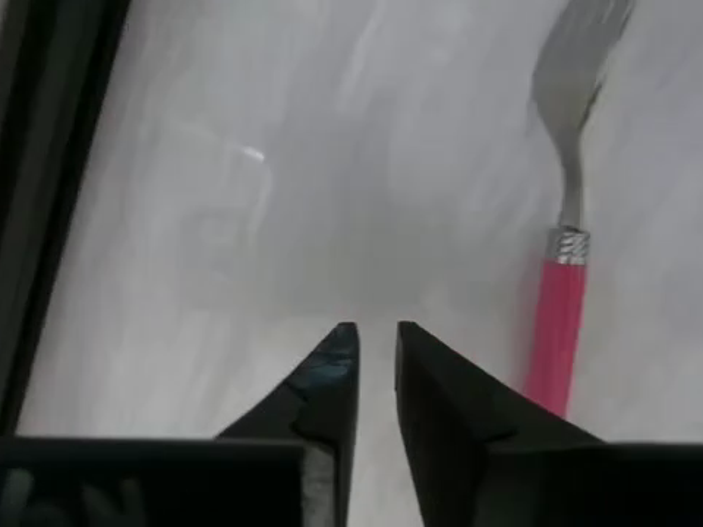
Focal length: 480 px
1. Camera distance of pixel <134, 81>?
Approximately 12.6cm.
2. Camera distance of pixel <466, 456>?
Approximately 6.4cm.
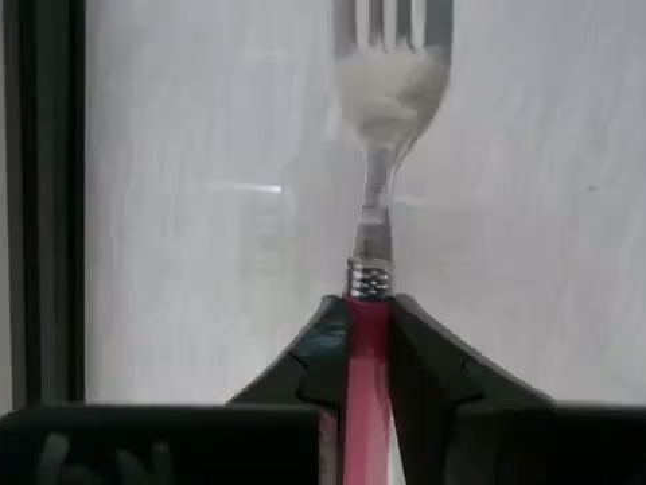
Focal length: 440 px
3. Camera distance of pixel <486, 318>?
Approximately 17.2cm.
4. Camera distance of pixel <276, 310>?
Approximately 17.8cm.
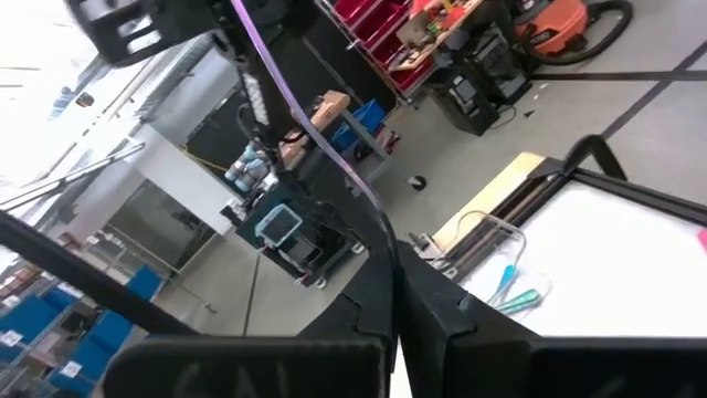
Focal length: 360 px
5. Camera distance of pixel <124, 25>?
Approximately 19.5cm.
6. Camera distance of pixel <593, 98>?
Approximately 216.1cm.
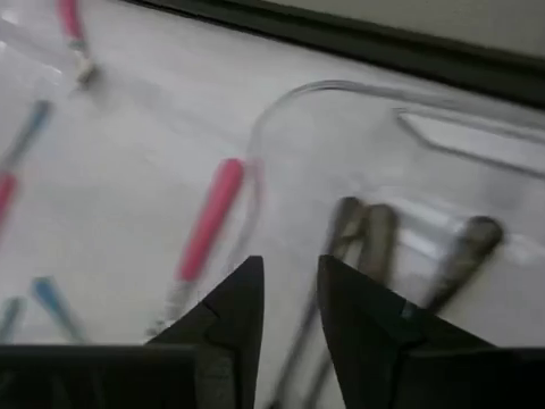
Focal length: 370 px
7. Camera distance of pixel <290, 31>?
Approximately 27.8cm.
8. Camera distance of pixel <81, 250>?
Approximately 34.0cm.
